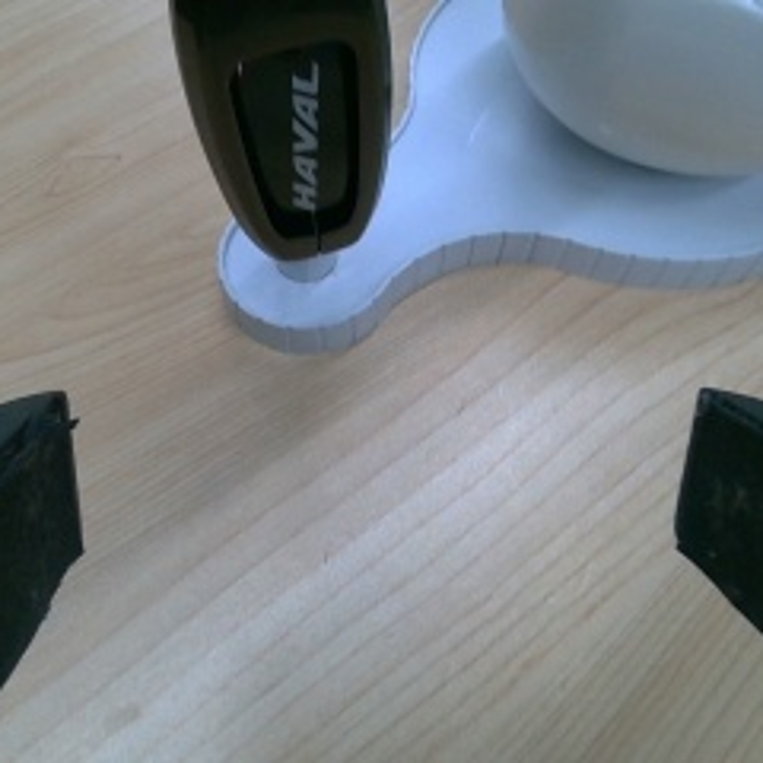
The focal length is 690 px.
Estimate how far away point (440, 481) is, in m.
0.202
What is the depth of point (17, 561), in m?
0.080
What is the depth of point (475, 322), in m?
0.226
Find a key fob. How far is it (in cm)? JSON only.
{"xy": [287, 119], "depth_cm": 13.9}
